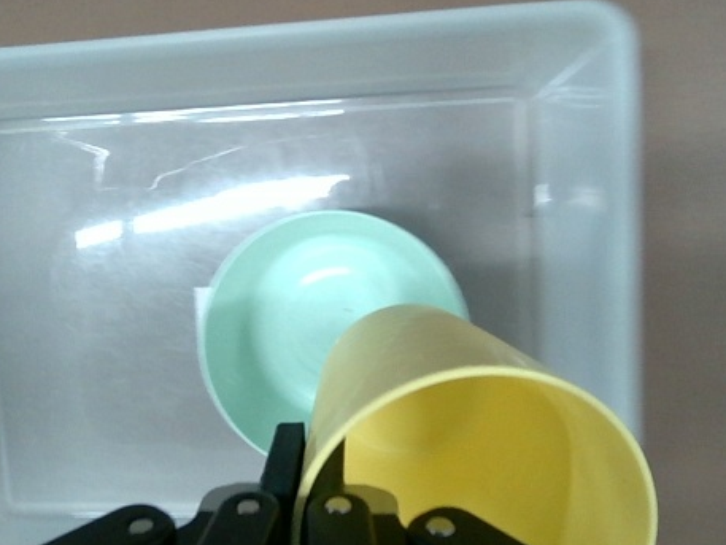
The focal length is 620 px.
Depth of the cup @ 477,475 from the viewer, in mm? I'd estimate 200 mm.
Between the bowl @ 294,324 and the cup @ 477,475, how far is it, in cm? 14.6 cm
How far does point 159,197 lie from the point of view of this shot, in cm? The camera is 31.6 cm from point 159,197.
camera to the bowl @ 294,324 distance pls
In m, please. Roughly 0.321 m.
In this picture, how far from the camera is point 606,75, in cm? I'd estimate 21.1 cm.
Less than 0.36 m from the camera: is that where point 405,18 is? Yes.
